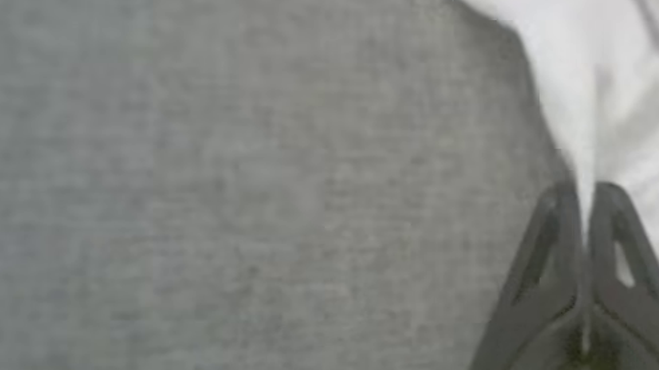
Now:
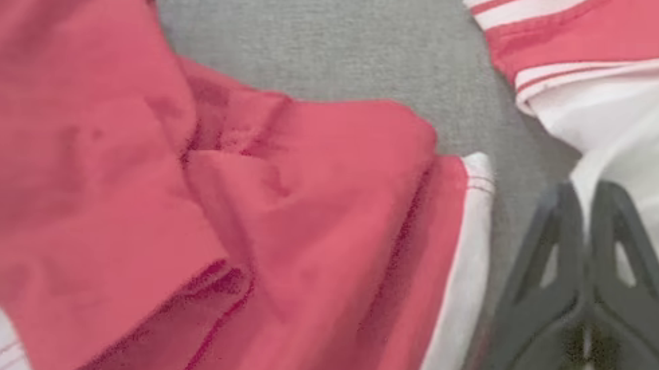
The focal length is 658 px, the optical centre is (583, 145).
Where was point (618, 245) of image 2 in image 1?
on the gripper
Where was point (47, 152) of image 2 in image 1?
out of view
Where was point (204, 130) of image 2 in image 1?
out of view
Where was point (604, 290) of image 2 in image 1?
on the gripper
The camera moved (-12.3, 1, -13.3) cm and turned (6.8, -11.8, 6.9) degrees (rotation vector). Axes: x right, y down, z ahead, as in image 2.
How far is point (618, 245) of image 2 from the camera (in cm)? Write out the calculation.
In image 1: it moves with the camera, so can't triangulate
Estimated depth ≈ 9.1 cm
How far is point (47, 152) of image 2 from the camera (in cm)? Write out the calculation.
In image 1: out of view, so can't triangulate
Estimated depth ≈ 16.4 cm
